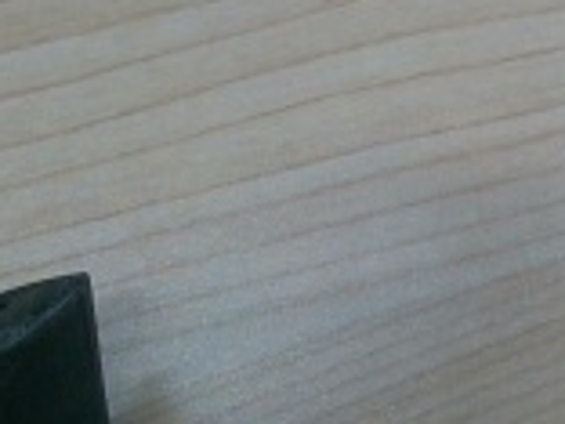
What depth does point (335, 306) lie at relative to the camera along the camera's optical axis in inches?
4.08

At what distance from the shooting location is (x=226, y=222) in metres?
0.112

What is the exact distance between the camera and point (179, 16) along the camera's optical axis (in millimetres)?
132

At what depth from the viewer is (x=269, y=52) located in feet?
0.413

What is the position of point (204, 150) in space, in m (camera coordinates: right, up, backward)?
(-0.011, 0.009, -0.119)

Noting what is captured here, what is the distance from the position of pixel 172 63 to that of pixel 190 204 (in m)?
0.026

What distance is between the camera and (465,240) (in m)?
0.105

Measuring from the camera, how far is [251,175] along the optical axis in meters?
0.116

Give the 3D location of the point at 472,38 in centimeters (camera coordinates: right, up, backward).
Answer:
(3.0, 2.7, -12.2)

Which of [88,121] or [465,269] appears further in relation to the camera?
[88,121]

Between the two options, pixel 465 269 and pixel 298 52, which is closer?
pixel 465 269

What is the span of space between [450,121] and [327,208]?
2.3 cm

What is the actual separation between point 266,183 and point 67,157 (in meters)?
0.029

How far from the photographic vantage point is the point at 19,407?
73 millimetres

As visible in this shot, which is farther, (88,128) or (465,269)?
(88,128)

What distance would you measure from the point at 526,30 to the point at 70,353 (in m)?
0.083

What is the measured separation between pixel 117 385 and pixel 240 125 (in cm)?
4.2

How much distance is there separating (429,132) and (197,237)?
1.43 inches

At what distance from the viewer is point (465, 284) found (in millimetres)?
102

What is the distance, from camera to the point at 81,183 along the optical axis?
119 mm

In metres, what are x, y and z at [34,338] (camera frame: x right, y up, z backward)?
(-0.022, -0.012, -0.076)
